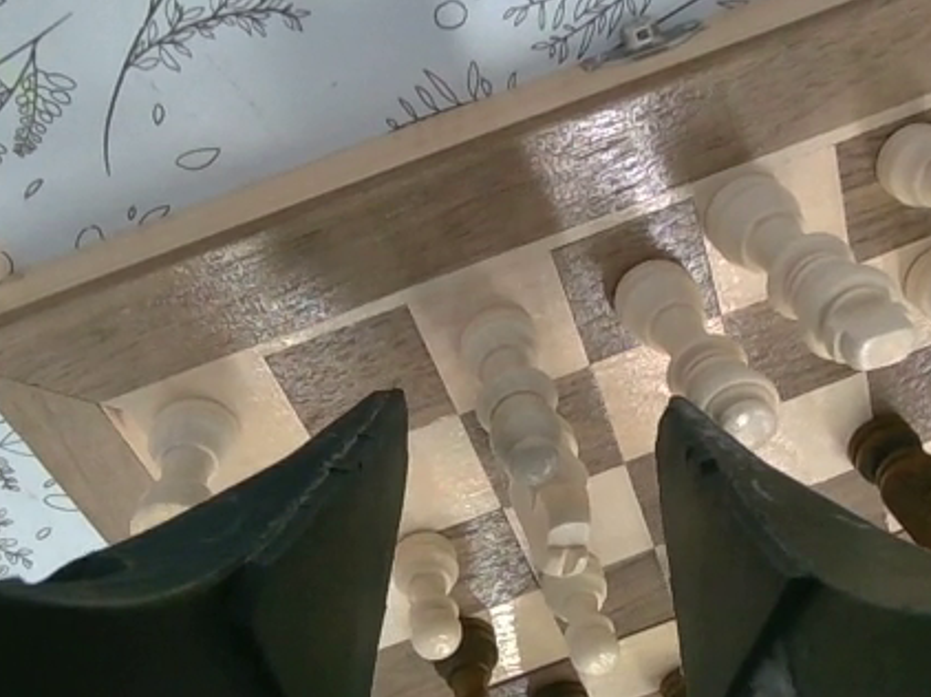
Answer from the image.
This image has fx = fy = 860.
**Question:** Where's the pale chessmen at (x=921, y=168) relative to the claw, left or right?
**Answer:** Going by the photo, right.

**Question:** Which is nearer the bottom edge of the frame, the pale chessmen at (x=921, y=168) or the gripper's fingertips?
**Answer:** The gripper's fingertips are nearer the bottom of the frame than the pale chessmen at (x=921, y=168).

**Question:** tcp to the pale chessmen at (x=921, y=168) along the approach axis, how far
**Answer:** Looks like 0.05 meters.

